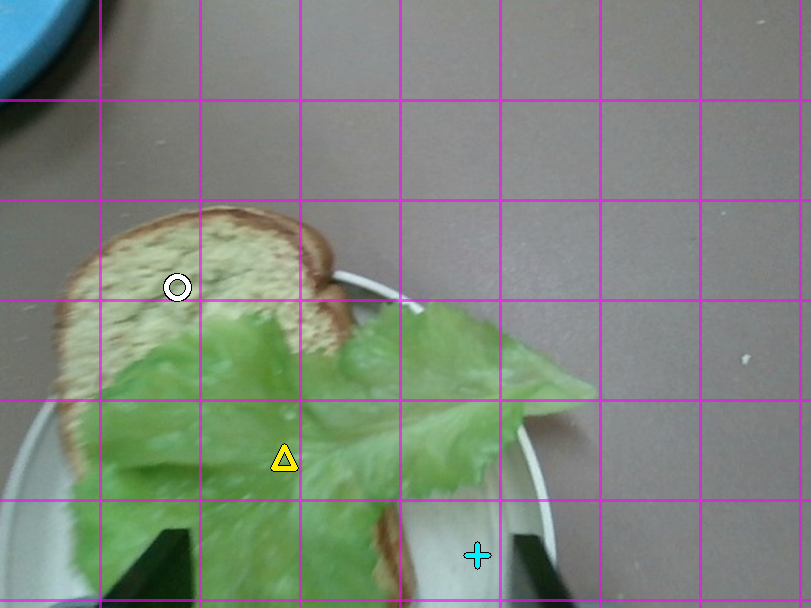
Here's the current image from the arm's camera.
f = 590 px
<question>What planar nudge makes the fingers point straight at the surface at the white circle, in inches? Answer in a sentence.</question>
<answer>Move the gripper 2.4 inches to the left and 2.8 inches up.</answer>
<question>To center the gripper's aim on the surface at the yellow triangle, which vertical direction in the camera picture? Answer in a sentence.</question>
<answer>Move the hand up.</answer>
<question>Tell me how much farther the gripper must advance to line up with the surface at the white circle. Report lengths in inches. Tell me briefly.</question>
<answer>Something like 1.8 inches.</answer>
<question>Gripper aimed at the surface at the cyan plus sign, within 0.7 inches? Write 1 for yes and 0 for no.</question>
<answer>0</answer>
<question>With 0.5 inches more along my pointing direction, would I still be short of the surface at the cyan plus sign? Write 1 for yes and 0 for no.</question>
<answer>1</answer>
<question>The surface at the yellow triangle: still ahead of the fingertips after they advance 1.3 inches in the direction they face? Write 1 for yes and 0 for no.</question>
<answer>0</answer>
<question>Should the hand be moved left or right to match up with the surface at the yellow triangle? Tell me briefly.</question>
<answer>Hmm, left.</answer>
